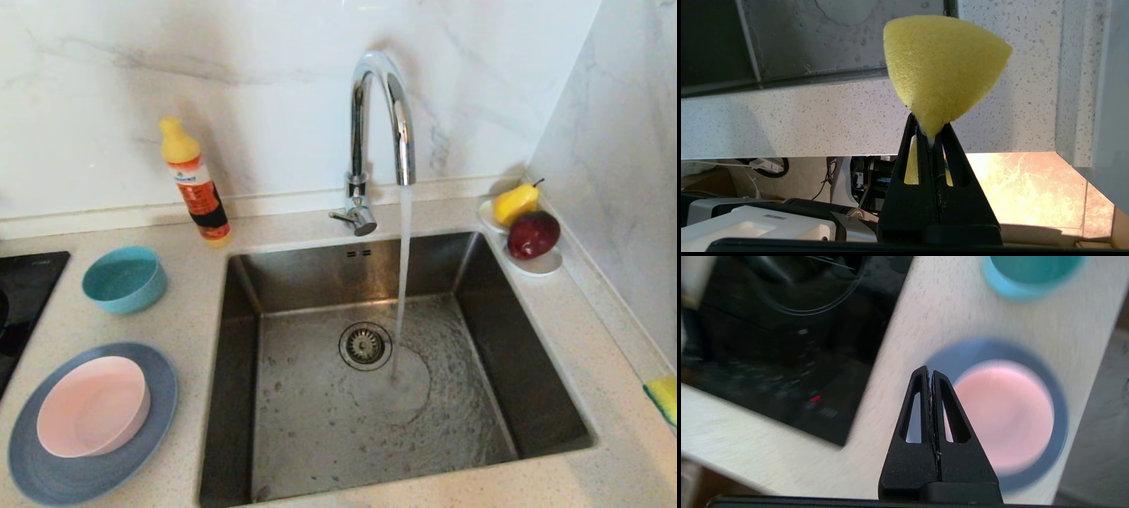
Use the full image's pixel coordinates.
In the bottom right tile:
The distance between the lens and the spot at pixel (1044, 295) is 308 mm.
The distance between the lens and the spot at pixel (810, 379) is 324 mm.
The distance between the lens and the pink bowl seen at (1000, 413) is 286 mm.
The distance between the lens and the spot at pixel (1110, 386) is 512 mm.
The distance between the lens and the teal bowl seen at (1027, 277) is 307 mm.
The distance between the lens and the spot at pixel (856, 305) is 325 mm.
